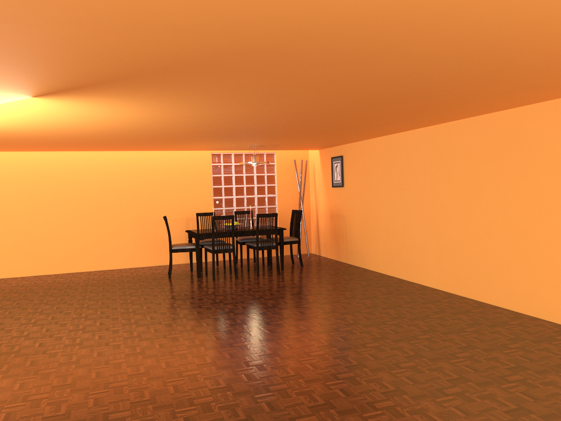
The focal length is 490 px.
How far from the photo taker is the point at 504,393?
253cm

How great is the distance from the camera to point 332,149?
7334 mm

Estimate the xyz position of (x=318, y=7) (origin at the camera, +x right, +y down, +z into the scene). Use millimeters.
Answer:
(127, -688, 1647)

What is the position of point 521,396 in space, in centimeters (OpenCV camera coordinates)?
(124, 95, 250)

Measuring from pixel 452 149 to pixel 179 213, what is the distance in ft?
14.1

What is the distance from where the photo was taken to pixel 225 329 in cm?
388

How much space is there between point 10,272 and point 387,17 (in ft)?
21.9

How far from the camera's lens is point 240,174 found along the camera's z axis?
783 centimetres

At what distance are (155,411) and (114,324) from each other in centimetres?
187

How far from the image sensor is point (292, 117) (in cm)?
413

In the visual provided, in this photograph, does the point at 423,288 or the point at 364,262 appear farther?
the point at 364,262

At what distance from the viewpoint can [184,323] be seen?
4115 mm

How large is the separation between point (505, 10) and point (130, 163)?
20.7 feet

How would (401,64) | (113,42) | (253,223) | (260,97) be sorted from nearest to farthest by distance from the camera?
(113,42), (401,64), (260,97), (253,223)

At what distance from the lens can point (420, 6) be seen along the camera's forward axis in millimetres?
1669

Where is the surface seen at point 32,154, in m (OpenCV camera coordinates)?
(-3.48, -0.78, 6.81)

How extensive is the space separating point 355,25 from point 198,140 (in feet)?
13.5

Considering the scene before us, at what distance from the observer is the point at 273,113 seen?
389 centimetres

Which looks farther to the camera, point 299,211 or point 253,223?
point 253,223

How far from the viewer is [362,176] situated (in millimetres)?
6517

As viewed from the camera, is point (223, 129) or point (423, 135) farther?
point (423, 135)

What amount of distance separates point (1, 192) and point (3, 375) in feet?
14.5

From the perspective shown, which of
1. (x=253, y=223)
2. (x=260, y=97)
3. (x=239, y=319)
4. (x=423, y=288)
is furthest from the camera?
(x=253, y=223)
